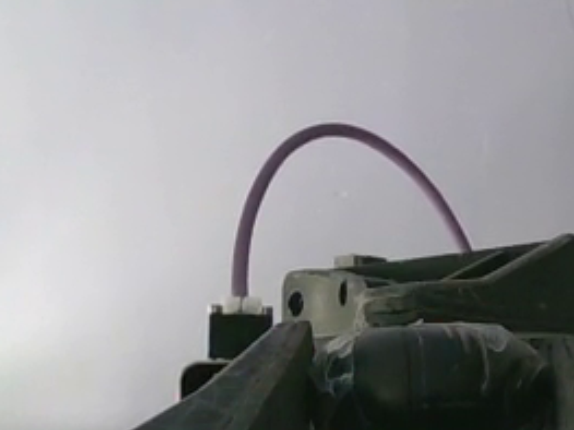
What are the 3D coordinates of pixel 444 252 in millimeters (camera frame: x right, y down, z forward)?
(139, 33, 745)

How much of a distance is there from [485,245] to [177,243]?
0.271 meters

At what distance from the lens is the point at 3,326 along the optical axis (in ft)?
2.773

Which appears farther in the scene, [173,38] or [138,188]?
[138,188]

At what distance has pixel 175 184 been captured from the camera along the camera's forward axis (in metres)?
0.761

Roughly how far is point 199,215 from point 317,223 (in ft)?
0.334

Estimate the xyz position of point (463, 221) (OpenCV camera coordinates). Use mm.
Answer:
(153, 6, 729)

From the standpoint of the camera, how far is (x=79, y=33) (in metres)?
0.724

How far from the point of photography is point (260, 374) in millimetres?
119

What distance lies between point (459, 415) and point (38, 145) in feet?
2.246

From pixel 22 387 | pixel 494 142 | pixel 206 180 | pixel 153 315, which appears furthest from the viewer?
pixel 22 387

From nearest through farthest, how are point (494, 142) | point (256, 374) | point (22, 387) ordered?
1. point (256, 374)
2. point (494, 142)
3. point (22, 387)

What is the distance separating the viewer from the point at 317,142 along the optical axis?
72.9cm

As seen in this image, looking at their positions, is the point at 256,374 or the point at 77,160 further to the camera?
the point at 77,160

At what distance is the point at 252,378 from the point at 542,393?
47 millimetres

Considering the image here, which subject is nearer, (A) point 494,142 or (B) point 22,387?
(A) point 494,142

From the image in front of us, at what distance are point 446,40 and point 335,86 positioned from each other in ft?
0.320

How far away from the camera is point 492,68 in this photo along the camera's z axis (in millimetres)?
677

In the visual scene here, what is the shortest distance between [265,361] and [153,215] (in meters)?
0.659

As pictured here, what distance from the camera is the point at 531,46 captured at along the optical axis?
66.5cm

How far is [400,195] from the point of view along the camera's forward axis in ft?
2.407

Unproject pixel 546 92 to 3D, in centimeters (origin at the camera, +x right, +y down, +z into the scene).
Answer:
(21.1, -10.0, 67.6)

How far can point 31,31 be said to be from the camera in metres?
0.730
